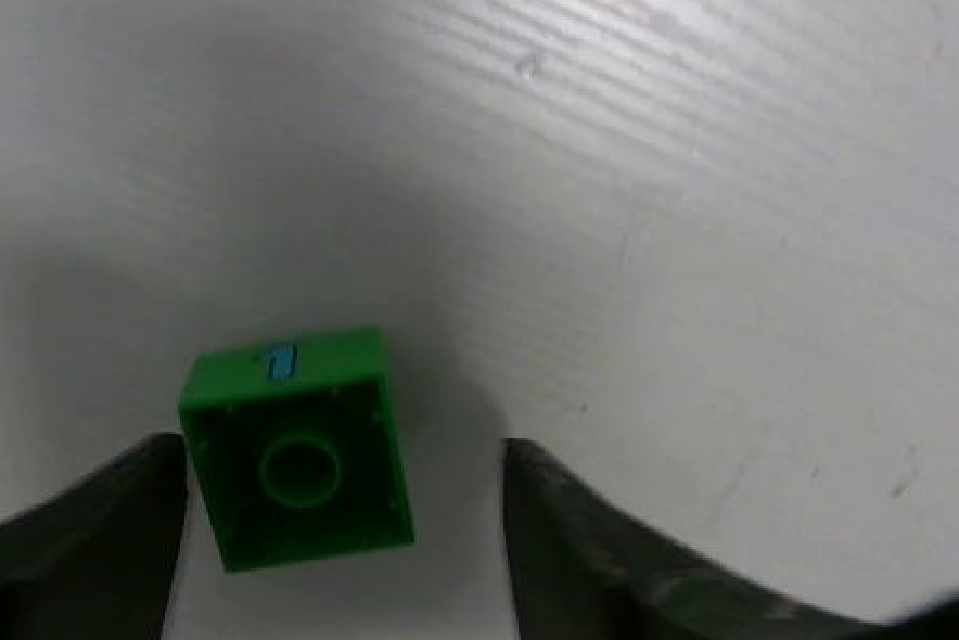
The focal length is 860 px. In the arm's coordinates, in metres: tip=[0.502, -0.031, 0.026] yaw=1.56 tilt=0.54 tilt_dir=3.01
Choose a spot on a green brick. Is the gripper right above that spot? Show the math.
Green brick: pixel (298, 450)
Spot straight below the gripper: (341, 455)
Offset right in the picture ≈ -0.007 m
Offset up in the picture ≈ 0.005 m
Picture right, in the arm's axes = (cos(yaw), sin(yaw)) = (cos(1.56), sin(1.56)) = (0.011, 1.000)
Picture up, in the arm's axes = (-sin(yaw), cos(yaw)) = (-1.000, 0.011)
Move = offset right × picture right + offset up × picture up = -0.007 × (0.011, 1.000) + 0.005 × (-1.000, 0.011) = (-0.005, -0.007) m
Target = tip + move = (0.502, -0.031) + (-0.005, -0.007) = (0.497, -0.038) m
Distance to move = √((-0.005)² + (-0.007)²) = 0.009 m
Lined up (within 0.02 m)? 0.009 < 0.02, so yes
